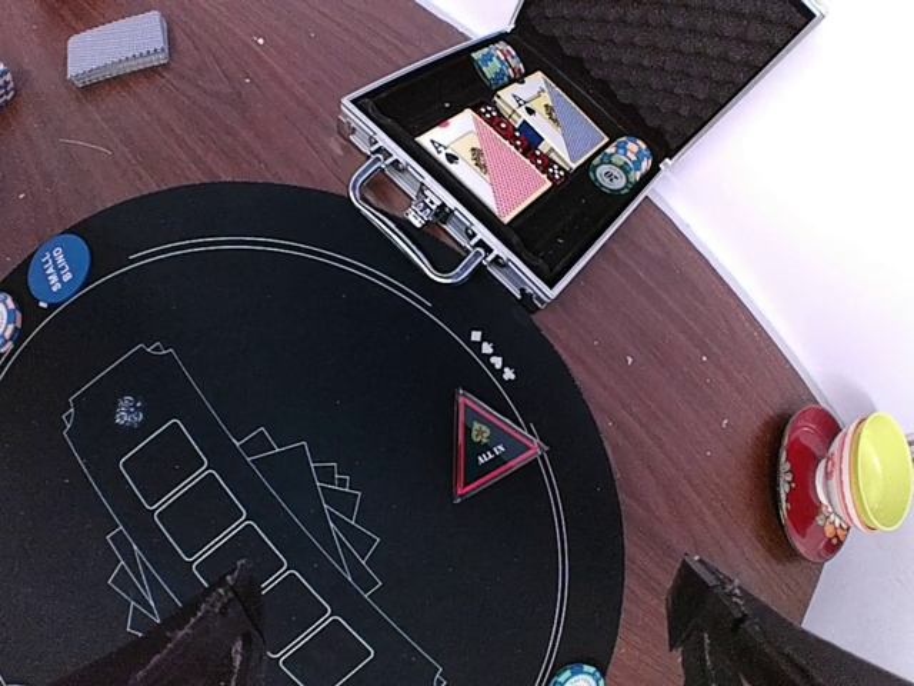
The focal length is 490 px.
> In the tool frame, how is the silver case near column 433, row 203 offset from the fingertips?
2.3 cm left, then 4.4 cm up, then 25.8 cm forward.
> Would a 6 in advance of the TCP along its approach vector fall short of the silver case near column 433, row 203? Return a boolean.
True
